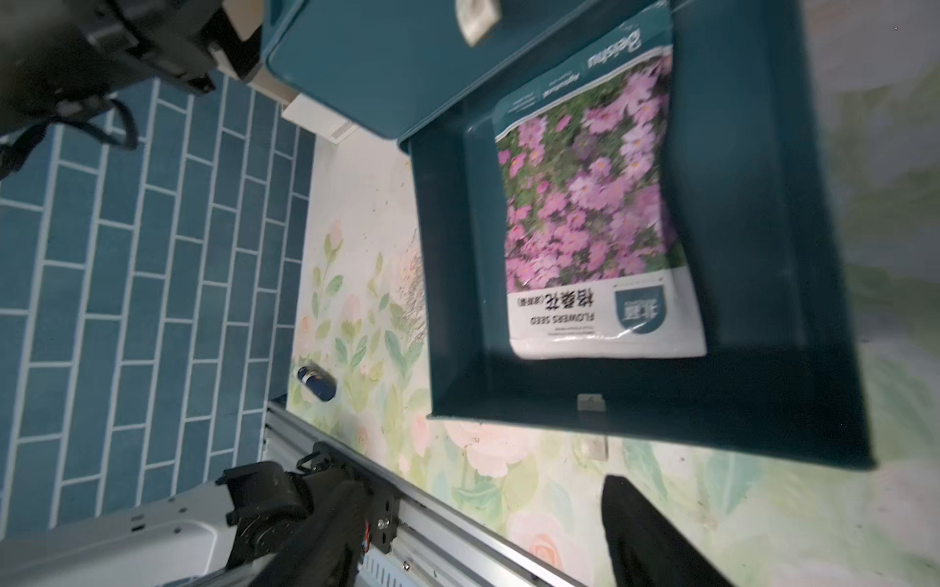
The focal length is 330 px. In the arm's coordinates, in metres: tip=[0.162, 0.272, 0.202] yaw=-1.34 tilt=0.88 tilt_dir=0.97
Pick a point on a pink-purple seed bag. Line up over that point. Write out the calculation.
Pink-purple seed bag: at (590, 203)
Spot straight below the gripper: (641, 407)
Offset right in the image ≈ 0.002 m
Offset up in the image ≈ 0.116 m
Image right, in the arm's axes = (cos(yaw), sin(yaw)) = (cos(-1.34), sin(-1.34)) = (0.229, -0.973)
Image up, in the arm's axes = (-sin(yaw), cos(yaw)) = (0.973, 0.229)
Move = offset right × image right + offset up × image up = 0.002 × (0.229, -0.973) + 0.116 × (0.973, 0.229) = (0.113, 0.025) m
Target = tip + move = (0.162, 0.272) + (0.113, 0.025) = (0.275, 0.297) m
Length of the move = √(0.113² + 0.025²) = 0.116 m
Lined up already (within 0.02 m)? 0.116 ≥ 0.02, so no
